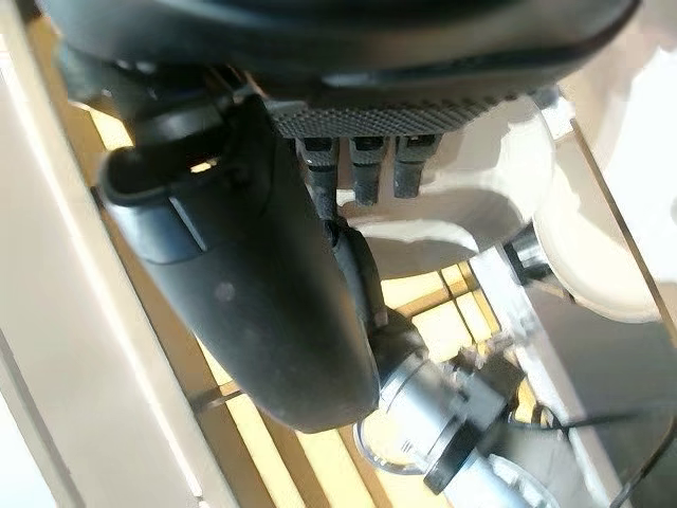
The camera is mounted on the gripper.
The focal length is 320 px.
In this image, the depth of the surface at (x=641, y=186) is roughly 175 mm.
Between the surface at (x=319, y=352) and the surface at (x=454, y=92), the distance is 60 mm.
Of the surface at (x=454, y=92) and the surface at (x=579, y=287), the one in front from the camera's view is the surface at (x=454, y=92).
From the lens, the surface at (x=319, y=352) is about 73 mm away.
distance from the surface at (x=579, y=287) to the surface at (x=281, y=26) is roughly 477 mm
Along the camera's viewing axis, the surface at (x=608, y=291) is 383 mm out.
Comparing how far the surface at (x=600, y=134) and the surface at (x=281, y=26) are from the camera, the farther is the surface at (x=600, y=134).
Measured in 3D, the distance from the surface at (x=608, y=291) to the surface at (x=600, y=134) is 284 mm.
